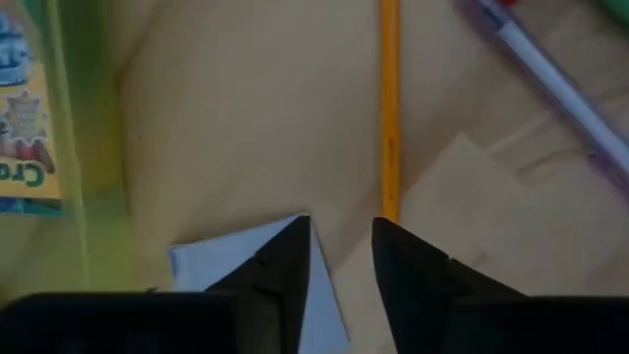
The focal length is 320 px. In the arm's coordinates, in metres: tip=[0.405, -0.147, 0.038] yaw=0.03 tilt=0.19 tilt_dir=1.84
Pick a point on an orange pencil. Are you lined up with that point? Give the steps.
Orange pencil: at (389, 109)
Spot straight below the gripper: (342, 203)
Error right in the picture ~ 0.020 m
Error up in the picture ~ 0.044 m
Picture right, in the arm's axes = (cos(yaw), sin(yaw)) = (cos(0.03), sin(0.03)) = (1.000, 0.030)
Picture up, in the arm's axes = (-sin(yaw), cos(yaw)) = (-0.030, 1.000)
Move = error right * picture right + error up * picture up = 0.020 * (1.000, 0.030) + 0.044 * (-0.030, 1.000) = (0.019, 0.045) m
New position = tip + move = (0.405, -0.147) + (0.019, 0.045) = (0.424, -0.102) m
Distance to move = sqrt(0.019**2 + 0.045**2) = 0.049 m
Lined up (within 0.02 m)? 0.049 >= 0.02, so no
